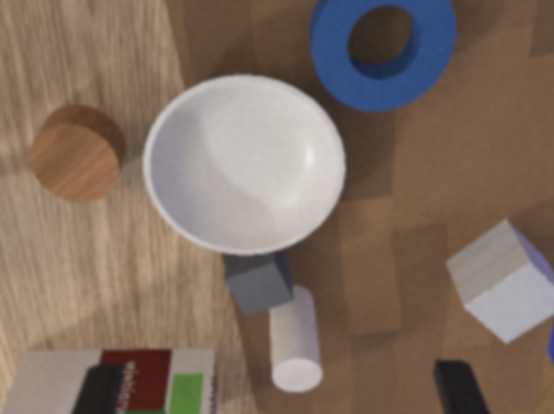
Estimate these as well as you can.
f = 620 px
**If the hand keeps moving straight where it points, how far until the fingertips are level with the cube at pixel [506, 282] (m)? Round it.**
The cube at pixel [506, 282]: 0.15 m.

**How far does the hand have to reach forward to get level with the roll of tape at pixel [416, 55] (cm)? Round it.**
Around 17 cm forward.

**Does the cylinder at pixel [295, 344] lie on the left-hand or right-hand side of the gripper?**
Right, as far as I can tell.

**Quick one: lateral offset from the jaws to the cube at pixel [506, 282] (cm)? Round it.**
It comes to 12 cm to the right.

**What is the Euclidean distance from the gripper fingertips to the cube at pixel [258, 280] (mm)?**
About 191 mm.

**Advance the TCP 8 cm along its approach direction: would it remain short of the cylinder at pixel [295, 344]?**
Yes

